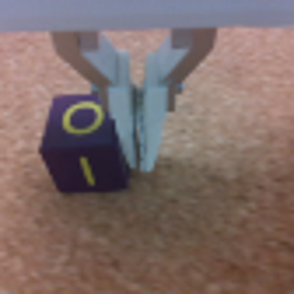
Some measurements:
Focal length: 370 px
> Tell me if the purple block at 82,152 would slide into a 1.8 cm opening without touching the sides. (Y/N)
N
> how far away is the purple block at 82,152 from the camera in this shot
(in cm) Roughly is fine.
17
